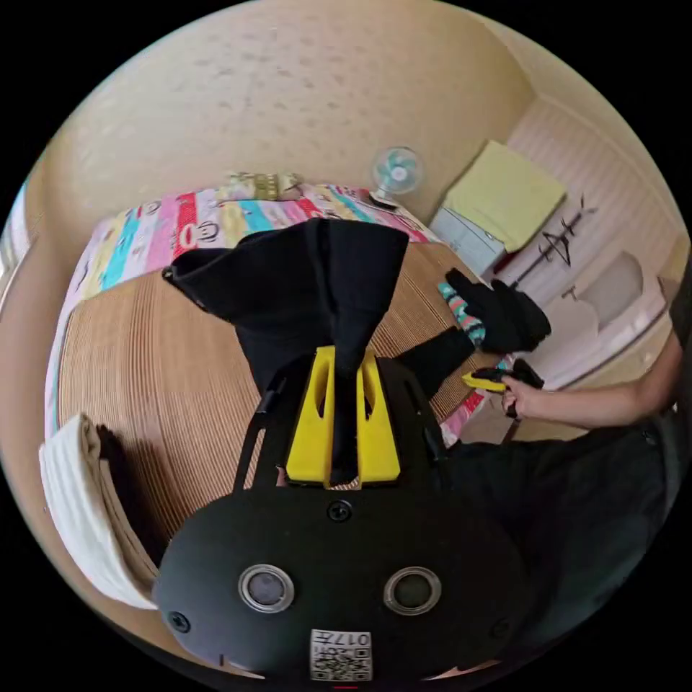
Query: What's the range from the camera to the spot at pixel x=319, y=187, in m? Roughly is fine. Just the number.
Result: 1.12
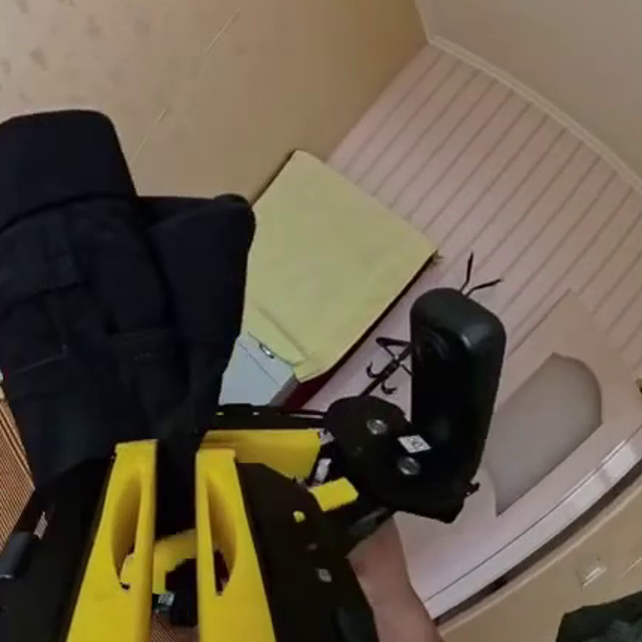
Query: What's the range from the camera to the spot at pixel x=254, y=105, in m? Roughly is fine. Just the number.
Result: 2.06
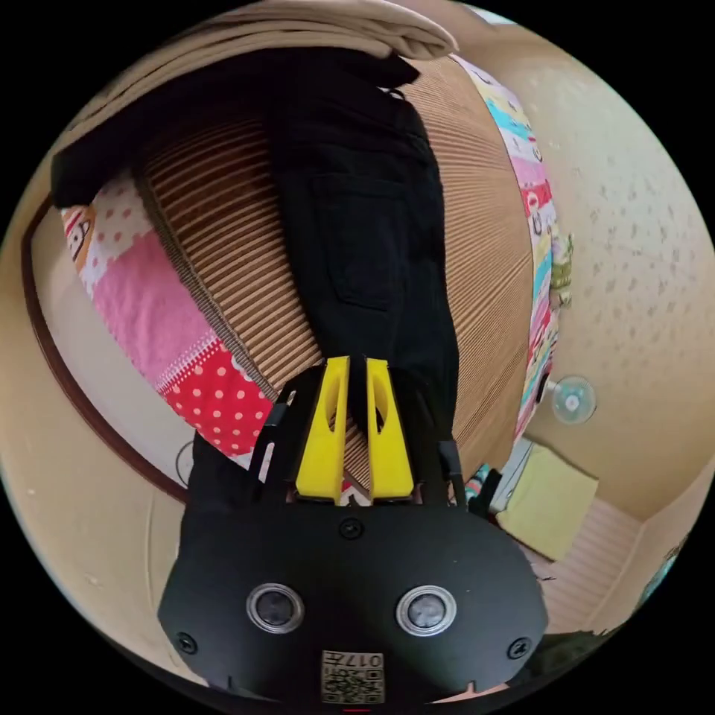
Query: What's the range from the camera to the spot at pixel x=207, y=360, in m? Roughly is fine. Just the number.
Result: 0.17
